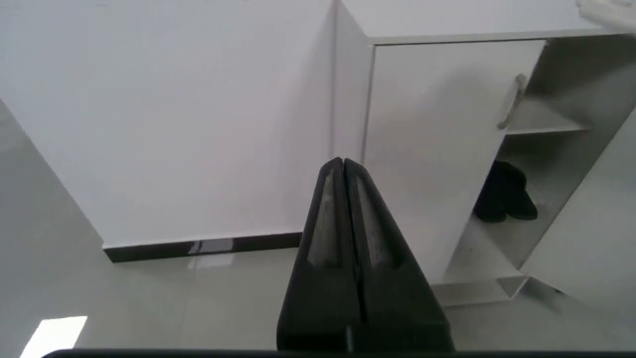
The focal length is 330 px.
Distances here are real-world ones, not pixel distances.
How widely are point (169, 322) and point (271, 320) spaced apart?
0.803 feet

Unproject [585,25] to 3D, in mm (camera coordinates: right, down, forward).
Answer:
(315, -186, 377)

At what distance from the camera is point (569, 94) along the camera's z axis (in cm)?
54.0

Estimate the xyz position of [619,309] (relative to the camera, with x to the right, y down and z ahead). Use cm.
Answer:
(56.7, 23.7, 60.4)

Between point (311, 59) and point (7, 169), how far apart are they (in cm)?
109.2

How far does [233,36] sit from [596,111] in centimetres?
59.2

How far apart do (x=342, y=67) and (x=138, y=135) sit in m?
0.434

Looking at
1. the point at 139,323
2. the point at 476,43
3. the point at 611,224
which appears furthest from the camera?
the point at 139,323

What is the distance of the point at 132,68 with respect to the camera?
22.18 inches

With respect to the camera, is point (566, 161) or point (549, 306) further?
point (549, 306)

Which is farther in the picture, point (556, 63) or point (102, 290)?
point (102, 290)

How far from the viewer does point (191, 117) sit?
636 millimetres

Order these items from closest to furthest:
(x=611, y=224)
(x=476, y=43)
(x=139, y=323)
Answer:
(x=476, y=43) → (x=611, y=224) → (x=139, y=323)

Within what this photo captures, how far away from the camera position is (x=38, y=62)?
21.15 inches

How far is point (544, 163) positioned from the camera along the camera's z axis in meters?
0.612

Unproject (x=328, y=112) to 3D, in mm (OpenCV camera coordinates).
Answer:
(21, -141, 648)

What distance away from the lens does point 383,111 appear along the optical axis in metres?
0.413

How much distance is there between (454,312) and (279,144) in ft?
1.888

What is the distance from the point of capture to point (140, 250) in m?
0.874

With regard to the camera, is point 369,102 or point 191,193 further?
point 191,193

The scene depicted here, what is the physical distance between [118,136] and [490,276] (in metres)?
0.844

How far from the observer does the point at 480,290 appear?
807 millimetres

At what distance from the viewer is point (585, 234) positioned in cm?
57.0
